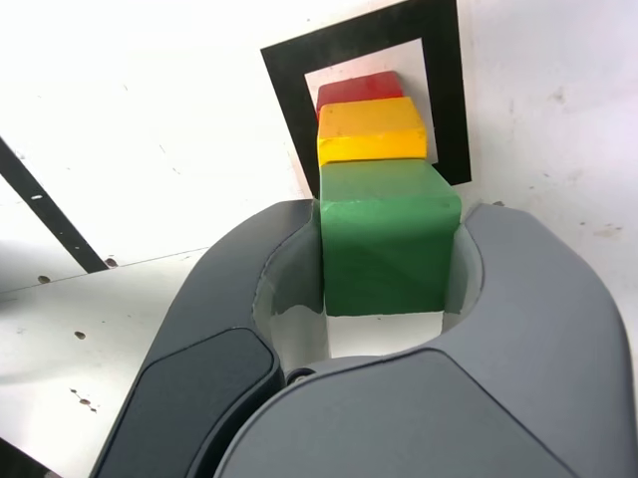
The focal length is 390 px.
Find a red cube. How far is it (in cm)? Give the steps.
Pixel: (357, 91)
Opposite edges: (317, 100), (400, 82)
Size in pixels = √((400 - 317)² + (100 - 82)²) = 85 px
Actual size ≈ 4.3 cm
Distance = focal length × actual size / size in pixels = 390 × 4.3 / 85 = 19.7 cm
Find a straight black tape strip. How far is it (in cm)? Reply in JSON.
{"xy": [46, 203], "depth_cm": 26.2}
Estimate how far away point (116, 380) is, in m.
0.390
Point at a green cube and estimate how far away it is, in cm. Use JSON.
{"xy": [385, 244], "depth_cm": 10.5}
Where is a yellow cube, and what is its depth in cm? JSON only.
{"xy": [372, 128], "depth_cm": 13.8}
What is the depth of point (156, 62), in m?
0.205
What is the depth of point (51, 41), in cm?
20.1
